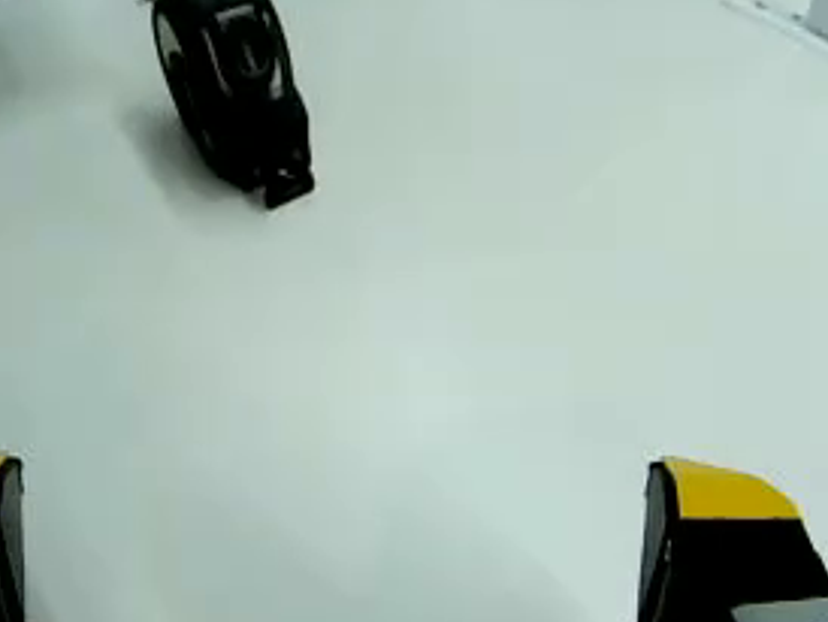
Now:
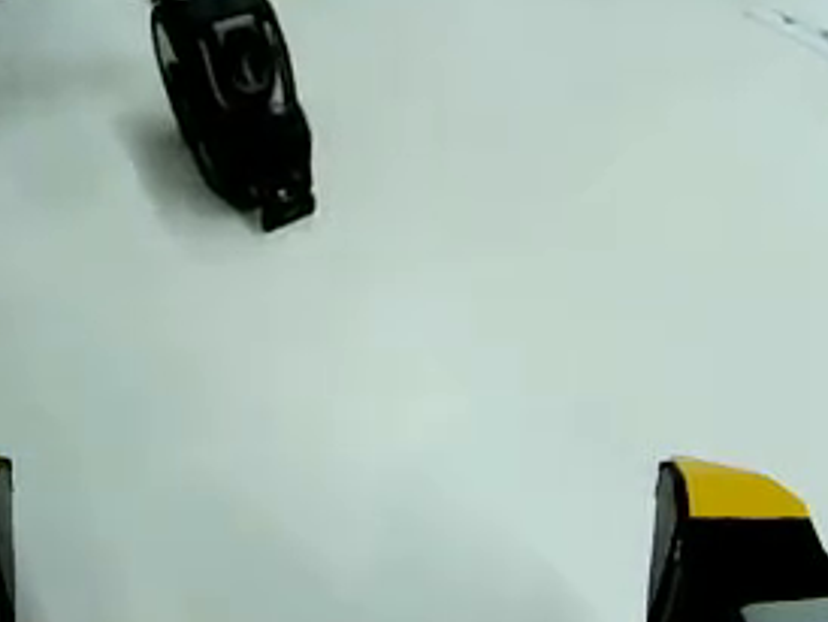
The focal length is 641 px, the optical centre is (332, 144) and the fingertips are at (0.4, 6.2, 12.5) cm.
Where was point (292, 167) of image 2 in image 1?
[292, 147]
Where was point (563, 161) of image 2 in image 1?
[549, 141]
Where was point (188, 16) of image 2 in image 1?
[192, 7]
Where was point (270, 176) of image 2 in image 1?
[271, 158]
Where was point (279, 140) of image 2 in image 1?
[279, 122]
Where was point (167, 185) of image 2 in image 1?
[169, 170]
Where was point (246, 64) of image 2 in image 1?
[248, 51]
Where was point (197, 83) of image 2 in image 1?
[201, 69]
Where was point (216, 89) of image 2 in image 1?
[219, 74]
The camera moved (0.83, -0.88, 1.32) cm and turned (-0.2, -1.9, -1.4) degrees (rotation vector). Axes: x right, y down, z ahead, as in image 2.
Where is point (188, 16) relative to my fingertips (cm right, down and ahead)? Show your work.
In image 1: (192, 7)
Lens distortion: small
With the camera's turn undone = (192, 7) rotated by (0.2, 1.9, 1.4) degrees = (217, 2)
Parallax in x = 217 - 188 = 29 px
Pixels from centre = 217 - 332 = -115 px
Depth = (focal length * move right - pixels from centre * move ahead) / parallax = (641 * 0.83 - (-115) * 1.32) / 29 = (532.03 - (-151.8)) / 29 = 683.83 / 29 = 23.6 cm
Right of the camera ≈ -5.5 cm
Down from the camera ≈ -4.9 cm
Offset = (right, down, depth) - fingertips = (-5.5, -4.9, 23.6) - (0.4, 6.2, 12.5) = (-5.9, -11.1, 11.1) cm
Between the fingers? no
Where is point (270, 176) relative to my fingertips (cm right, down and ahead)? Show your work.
In image 1: (271, 158)
Lens distortion: small
With the camera's turn undone = (271, 158) rotated by (0.2, 1.9, 1.4) degrees = (292, 154)
Parallax in x = 292 - 270 = 22 px
Pixels from centre = 292 - 332 = -40 px
Depth = (focal length * move right - pixels from centre * move ahead) / parallax = (641 * 0.83 - (-40) * 1.32) / 22 = (532.03 - (-52.8)) / 22 = 584.83 / 22 = 26.6 cm
Right of the camera = (x - centre x) * depth / focal length = (270 - 332) * 26.6 / 641 = -2.6 cm
Down from the camera = (y - centre y) * depth / focal length = (176 - 144) * 26.6 / 641 = 1.3 cm
Offset = (right, down, depth) - fingertips = (-2.6, 1.3, 26.6) - (0.4, 6.2, 12.5) = (-3.0, -4.9, 14.1) cm
Between the fingers? no
